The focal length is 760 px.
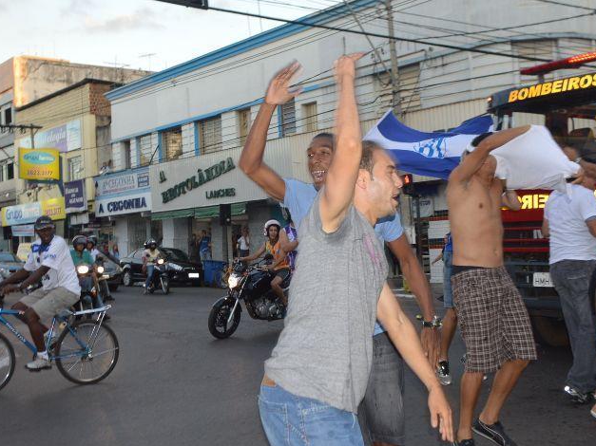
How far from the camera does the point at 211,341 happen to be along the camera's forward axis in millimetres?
11108

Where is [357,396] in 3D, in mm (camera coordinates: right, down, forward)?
(199, 577, 2562)

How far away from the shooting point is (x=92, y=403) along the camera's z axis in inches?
292

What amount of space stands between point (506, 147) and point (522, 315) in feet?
4.42

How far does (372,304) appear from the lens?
2.66 meters

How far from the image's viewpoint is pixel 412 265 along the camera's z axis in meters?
4.49

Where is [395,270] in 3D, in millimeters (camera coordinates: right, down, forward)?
(2765, 1348, 21574)

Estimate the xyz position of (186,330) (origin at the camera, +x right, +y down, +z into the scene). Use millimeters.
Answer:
(-1820, 1759, 12453)

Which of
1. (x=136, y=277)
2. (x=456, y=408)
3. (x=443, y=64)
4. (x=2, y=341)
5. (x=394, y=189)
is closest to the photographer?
(x=394, y=189)

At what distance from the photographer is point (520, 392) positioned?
6.81 meters

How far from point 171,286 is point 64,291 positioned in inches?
653

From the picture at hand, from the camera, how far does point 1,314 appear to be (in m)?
8.06

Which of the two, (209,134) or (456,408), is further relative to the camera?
(209,134)

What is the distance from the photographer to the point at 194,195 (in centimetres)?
2994

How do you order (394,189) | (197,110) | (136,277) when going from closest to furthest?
1. (394,189)
2. (136,277)
3. (197,110)

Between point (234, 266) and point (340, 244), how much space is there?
9.32 meters

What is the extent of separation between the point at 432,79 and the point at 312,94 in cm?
540

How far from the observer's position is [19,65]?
1748 inches

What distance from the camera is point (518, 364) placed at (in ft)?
16.8

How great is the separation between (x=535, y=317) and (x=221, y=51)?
2329 centimetres

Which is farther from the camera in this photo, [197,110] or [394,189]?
[197,110]

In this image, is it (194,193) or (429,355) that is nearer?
(429,355)

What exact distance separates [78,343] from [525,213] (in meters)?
4.97
